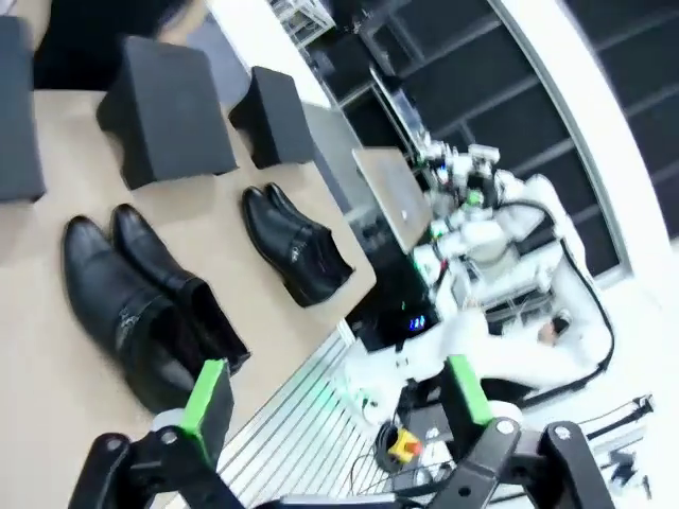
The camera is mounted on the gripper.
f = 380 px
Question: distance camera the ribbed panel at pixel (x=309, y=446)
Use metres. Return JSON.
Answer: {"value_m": 0.80}

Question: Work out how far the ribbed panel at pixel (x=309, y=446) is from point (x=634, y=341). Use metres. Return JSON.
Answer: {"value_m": 3.63}

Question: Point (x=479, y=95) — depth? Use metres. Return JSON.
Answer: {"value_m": 4.00}

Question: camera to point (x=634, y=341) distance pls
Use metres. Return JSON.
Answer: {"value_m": 2.89}

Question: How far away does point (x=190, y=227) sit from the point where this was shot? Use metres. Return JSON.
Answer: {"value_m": 0.60}

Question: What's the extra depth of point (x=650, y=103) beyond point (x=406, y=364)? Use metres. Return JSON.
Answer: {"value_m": 2.05}

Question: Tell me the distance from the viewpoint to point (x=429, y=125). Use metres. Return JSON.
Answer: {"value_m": 4.36}

